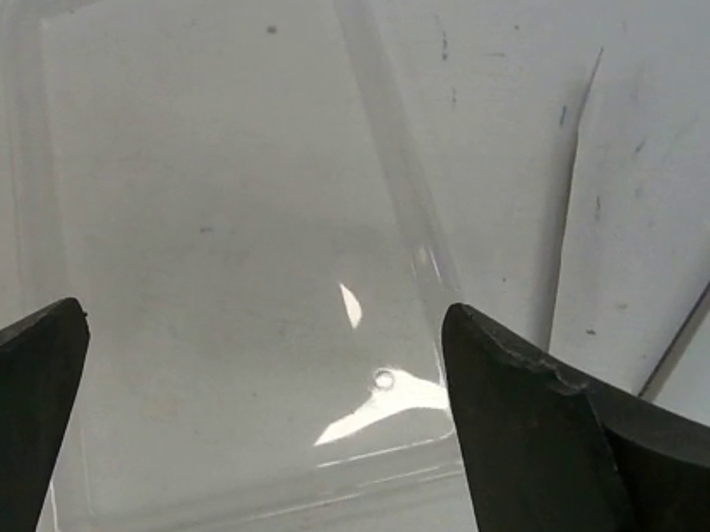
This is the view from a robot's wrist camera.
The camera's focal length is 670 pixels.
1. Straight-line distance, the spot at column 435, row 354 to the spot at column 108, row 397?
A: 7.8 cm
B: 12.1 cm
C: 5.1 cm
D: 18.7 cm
D
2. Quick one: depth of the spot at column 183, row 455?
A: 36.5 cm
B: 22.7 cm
A
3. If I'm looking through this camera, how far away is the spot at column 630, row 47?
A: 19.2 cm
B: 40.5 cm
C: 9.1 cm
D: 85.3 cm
B
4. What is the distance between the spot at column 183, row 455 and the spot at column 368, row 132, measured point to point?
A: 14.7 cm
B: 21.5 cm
B
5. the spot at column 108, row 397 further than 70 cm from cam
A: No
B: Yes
A
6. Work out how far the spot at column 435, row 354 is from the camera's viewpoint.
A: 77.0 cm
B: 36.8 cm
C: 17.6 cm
B
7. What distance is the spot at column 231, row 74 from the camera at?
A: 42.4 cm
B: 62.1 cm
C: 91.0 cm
A
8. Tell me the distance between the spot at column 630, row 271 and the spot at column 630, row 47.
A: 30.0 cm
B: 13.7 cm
B
